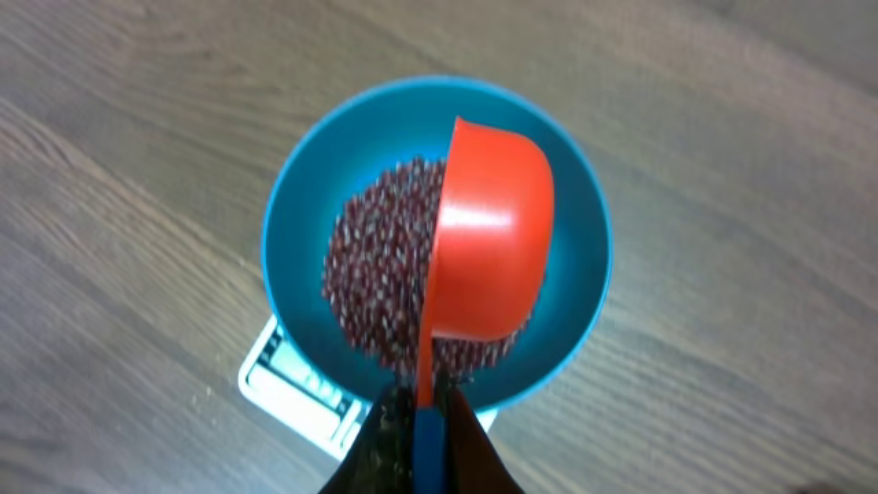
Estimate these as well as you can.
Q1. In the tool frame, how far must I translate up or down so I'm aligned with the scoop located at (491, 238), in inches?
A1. In the gripper's own frame, the vertical correction needed to align with the scoop located at (491, 238) is 1.1 inches up.

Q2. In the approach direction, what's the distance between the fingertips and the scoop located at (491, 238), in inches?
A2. Close to 1.0 inches.

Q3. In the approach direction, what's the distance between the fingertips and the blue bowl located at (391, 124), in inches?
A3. Close to 7.3 inches.

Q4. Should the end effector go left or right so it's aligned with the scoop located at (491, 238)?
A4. right

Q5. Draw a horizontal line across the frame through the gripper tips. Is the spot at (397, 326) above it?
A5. Yes.

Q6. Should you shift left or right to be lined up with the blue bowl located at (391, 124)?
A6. Left!

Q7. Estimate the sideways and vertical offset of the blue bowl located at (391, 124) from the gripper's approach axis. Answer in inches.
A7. Move the gripper 1.0 inches to the left and 1.1 inches up.

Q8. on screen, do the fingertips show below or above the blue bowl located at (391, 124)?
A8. In the shot, the fingertips are below the blue bowl located at (391, 124).

